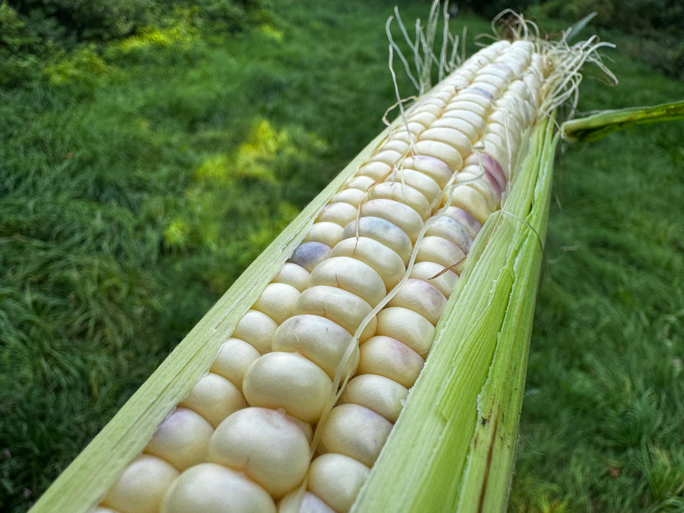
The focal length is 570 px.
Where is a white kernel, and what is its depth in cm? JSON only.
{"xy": [262, 448], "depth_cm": 6.3}
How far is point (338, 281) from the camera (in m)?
0.081
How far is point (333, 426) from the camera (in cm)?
7.0
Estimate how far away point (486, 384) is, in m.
0.080
